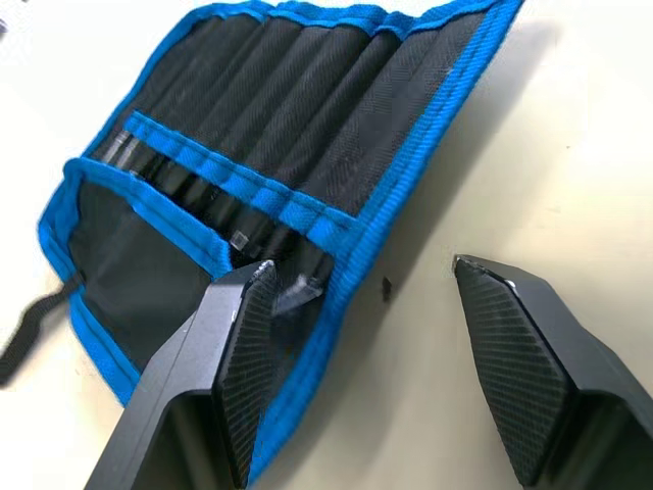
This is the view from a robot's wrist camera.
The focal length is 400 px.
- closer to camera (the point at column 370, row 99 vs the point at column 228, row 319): the point at column 228, row 319
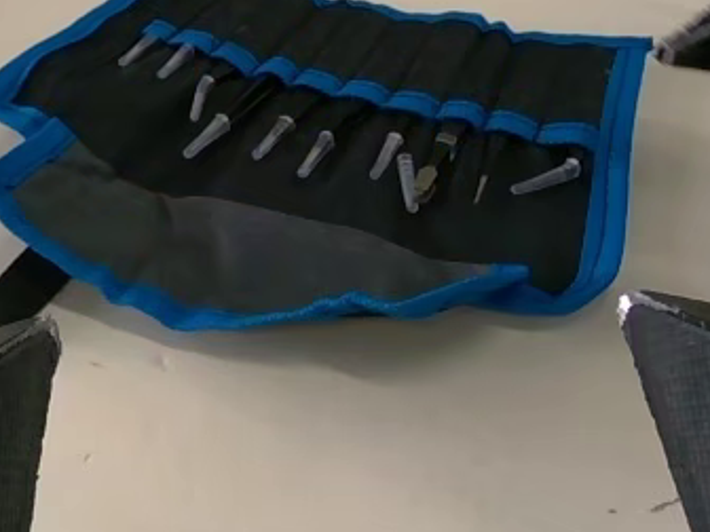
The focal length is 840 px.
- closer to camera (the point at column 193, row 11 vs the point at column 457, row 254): the point at column 457, row 254
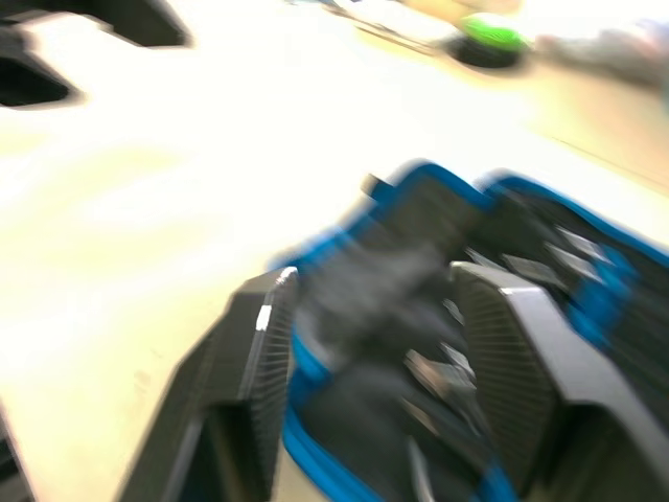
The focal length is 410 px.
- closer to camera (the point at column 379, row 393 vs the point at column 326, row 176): the point at column 379, row 393
